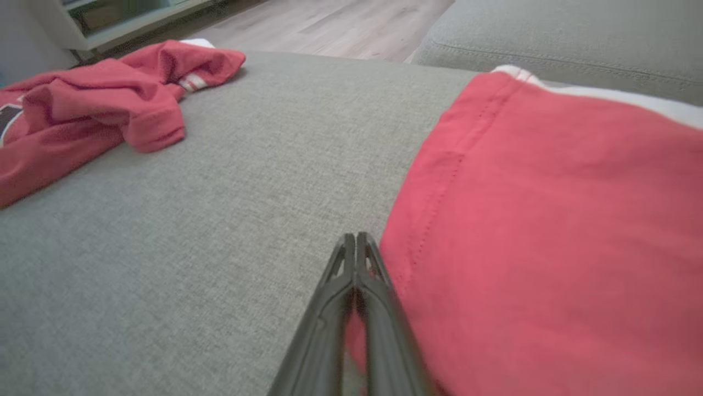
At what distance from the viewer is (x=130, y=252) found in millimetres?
131

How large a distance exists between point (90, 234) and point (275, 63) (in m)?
0.229

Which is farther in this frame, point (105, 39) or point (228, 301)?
point (105, 39)

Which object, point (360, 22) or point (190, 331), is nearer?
point (190, 331)

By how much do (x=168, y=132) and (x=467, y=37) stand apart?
398mm

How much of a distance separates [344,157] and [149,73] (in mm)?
228

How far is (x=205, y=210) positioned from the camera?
141 mm

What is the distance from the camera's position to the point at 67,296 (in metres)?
0.121

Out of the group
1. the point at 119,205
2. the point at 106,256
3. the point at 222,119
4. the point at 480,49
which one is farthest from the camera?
the point at 480,49

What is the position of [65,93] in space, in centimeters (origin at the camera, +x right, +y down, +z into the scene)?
(-18.5, -8.2, 16.5)

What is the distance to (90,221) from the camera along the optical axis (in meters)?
0.149

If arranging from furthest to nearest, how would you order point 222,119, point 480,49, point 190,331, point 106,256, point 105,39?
point 105,39 > point 480,49 > point 222,119 > point 106,256 > point 190,331

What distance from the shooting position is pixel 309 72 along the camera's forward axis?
0.254 meters

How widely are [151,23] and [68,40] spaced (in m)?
0.423

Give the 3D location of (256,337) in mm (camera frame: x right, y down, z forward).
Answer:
(-35, 43, 98)

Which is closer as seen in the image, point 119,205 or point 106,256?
point 106,256

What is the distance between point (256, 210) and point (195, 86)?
17.9 centimetres

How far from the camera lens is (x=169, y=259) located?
0.125 m

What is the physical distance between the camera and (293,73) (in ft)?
0.835

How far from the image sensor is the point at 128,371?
9.7cm

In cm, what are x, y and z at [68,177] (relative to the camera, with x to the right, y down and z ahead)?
(-19.6, -3.0, 18.0)

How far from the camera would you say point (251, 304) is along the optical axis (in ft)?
0.349

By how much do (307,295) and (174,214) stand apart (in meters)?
0.091
